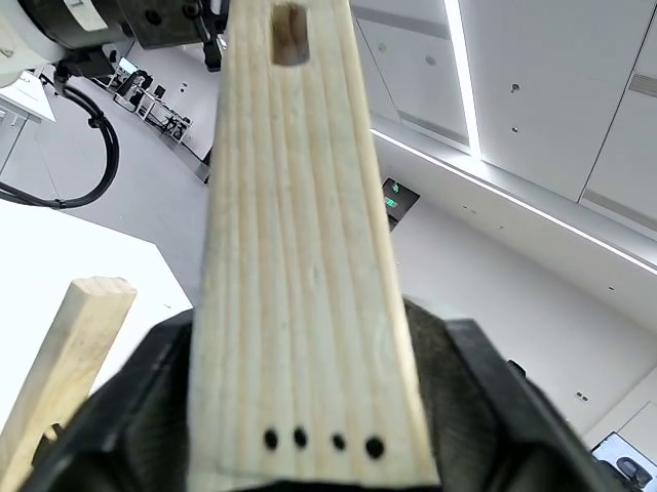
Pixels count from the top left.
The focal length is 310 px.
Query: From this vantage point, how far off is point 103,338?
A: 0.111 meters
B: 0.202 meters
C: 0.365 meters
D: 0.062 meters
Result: B
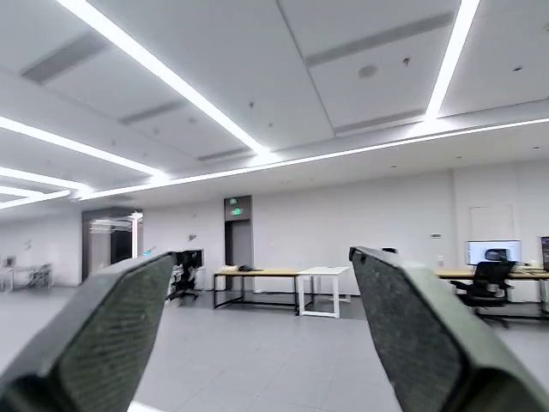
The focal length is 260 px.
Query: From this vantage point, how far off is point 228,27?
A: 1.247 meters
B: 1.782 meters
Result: B
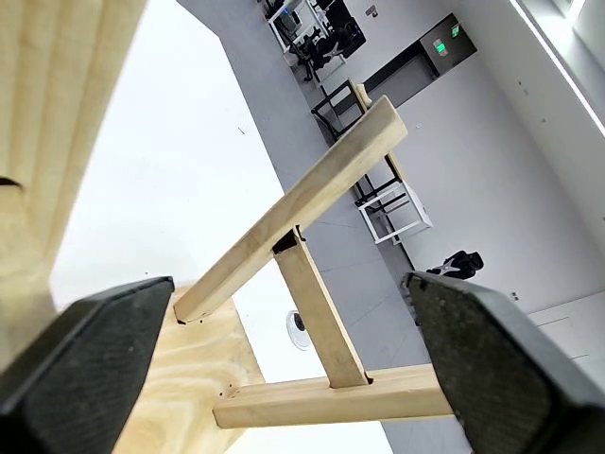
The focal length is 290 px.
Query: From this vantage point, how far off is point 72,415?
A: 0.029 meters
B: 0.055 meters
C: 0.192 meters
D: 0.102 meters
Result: B
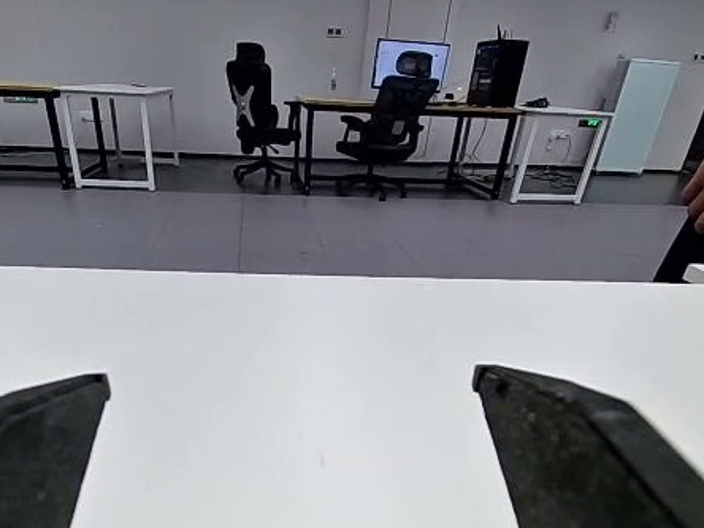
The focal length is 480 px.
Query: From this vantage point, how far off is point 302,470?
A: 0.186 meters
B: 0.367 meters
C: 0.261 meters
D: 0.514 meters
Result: A
